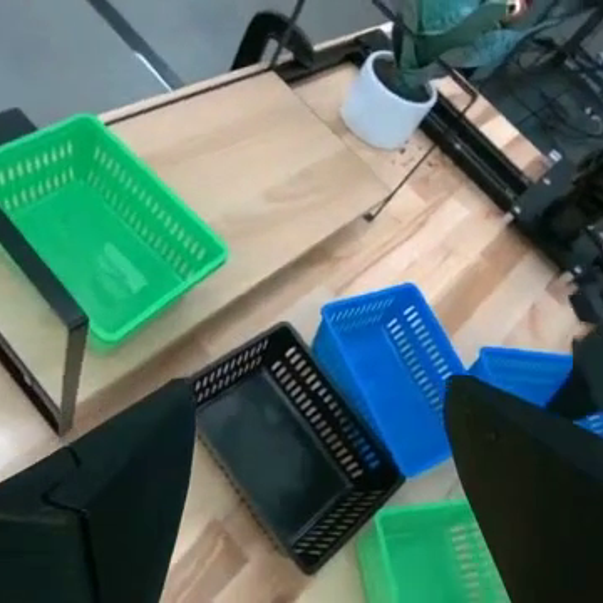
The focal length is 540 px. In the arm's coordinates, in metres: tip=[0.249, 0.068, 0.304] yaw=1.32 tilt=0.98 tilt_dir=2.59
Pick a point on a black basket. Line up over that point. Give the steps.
Black basket: at (304, 459)
Going straight down, the gripper lands at: (94, 573)
Offset right in the picture ≈ 0.155 m
Offset up in the picture ≈ 0.093 m
Picture right, in the arm's axes = (cos(yaw), sin(yaw)) = (cos(1.32), sin(1.32)) = (0.248, 0.969)
Picture up, in the arm's axes = (-sin(yaw), cos(yaw)) = (-0.969, 0.248)
Move = offset right · picture right + offset up · picture up = 0.155 · (0.248, 0.969) + 0.093 · (-0.969, 0.248) = (-0.052, 0.173) m
Goal = tip + move = (0.249, 0.068) + (-0.052, 0.173) = (0.197, 0.241) m
Distance to move = √((-0.052)² + 0.173²) = 0.181 m
Lined up to begin with (within 0.02 m)? 0.181 ≥ 0.02, so no
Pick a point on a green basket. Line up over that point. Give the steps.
Green basket: at (128, 248)
Going straight down, the gripper lands at: (94, 573)
Offset right in the picture ≈ -0.019 m, ignoring height (the point only appears right of the landing spot because of the viewpoint)
Offset up in the picture ≈ 0.217 m
Picture right, in the arm's axes = (cos(yaw), sin(yaw)) = (cos(1.32), sin(1.32)) = (0.248, 0.969)
Picture up, in the arm's axes = (-sin(yaw), cos(yaw)) = (-0.969, 0.248)
Move = offset right · picture right + offset up · picture up = -0.019 · (0.248, 0.969) + 0.217 · (-0.969, 0.248) = (-0.215, 0.035) m
Goal = tip + move = (0.249, 0.068) + (-0.215, 0.035) = (0.034, 0.103) m
Distance to move = √((-0.215)² + 0.035²) = 0.218 m
Lined up to begin with (within 0.02 m)? 0.218 ≥ 0.02, so no
